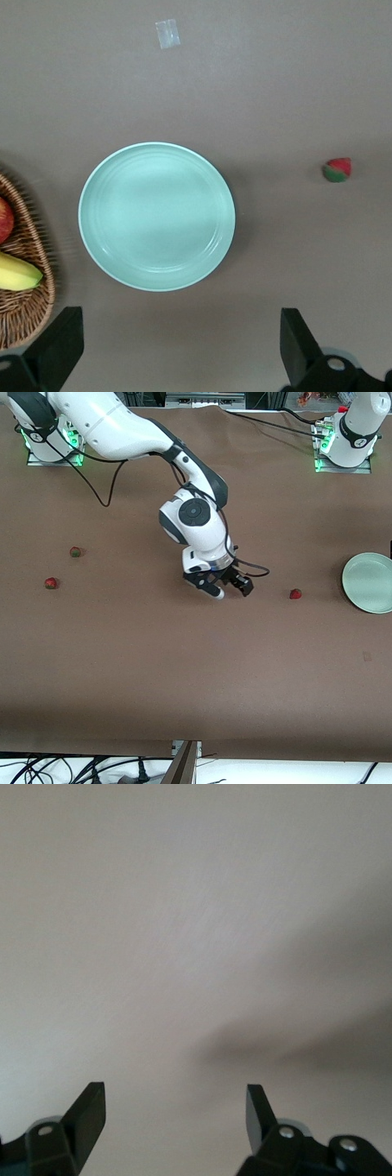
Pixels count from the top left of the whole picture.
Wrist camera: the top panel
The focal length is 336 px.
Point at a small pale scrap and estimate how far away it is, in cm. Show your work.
Location: (167, 34)
Edge pixels: (164, 20), (171, 46)
Apparent span = √((171 - 164)² + (46 - 20)²) = 27 px
Actual span ≈ 3.0 cm
Depth = focal length × actual span / apparent span = 336 × 3.0 / 27 = 37.3 cm
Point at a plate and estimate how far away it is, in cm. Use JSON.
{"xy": [157, 218], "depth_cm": 44.4}
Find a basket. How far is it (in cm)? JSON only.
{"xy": [12, 324], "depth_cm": 46.3}
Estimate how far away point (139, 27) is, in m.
0.395
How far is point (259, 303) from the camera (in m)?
0.481
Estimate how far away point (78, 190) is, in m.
0.438
